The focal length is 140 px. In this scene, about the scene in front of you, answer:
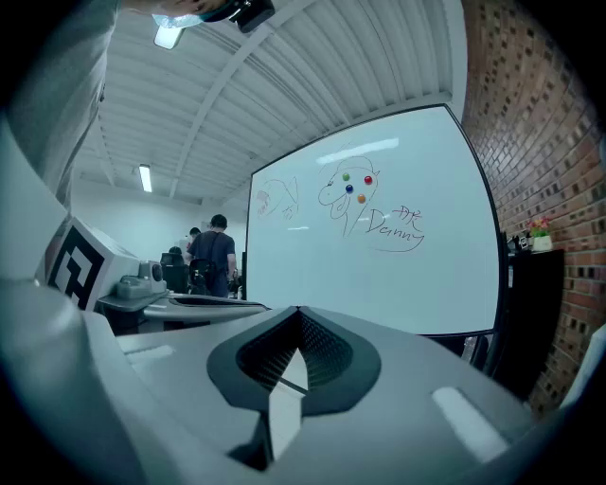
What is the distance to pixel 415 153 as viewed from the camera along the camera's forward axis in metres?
0.41

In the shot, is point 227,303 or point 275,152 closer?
point 227,303

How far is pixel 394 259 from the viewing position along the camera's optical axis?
43.9 cm

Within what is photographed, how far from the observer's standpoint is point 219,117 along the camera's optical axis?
4.417 feet

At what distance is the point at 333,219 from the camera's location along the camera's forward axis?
1.908 feet

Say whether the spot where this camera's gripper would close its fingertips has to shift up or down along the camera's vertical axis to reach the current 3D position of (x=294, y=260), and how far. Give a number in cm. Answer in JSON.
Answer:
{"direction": "down", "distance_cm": 4.8}

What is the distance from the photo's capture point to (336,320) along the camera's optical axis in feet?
0.28

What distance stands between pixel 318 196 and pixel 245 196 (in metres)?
2.93

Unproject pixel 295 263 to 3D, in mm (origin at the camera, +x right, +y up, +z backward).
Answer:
(-31, -113, -666)

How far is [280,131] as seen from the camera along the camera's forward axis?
1696mm

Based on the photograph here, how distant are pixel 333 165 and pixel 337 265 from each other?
0.45 meters

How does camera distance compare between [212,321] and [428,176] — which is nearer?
[212,321]

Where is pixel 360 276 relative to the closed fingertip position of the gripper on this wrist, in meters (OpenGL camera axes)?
(0.221, -0.082, -0.393)

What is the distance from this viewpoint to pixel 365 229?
0.51 metres

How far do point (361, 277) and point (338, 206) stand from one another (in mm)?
293

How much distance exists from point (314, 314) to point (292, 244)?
596 millimetres

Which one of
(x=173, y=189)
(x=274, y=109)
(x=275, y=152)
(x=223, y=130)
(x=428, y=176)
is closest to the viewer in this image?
(x=428, y=176)

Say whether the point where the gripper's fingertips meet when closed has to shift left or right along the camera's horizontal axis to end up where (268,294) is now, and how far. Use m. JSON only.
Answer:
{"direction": "left", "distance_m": 0.180}

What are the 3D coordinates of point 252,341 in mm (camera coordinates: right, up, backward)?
(-26, -53, -63)

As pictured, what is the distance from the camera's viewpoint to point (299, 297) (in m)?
0.64

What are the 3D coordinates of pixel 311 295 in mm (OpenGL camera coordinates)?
(38, -244, -605)

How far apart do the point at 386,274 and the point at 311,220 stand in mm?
378

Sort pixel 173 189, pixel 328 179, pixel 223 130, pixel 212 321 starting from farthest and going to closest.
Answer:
pixel 173 189, pixel 223 130, pixel 328 179, pixel 212 321

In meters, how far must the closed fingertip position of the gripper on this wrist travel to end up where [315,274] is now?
0.51

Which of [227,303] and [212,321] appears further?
[227,303]

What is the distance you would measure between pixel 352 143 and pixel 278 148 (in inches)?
73.62

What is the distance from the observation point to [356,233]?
52.3cm
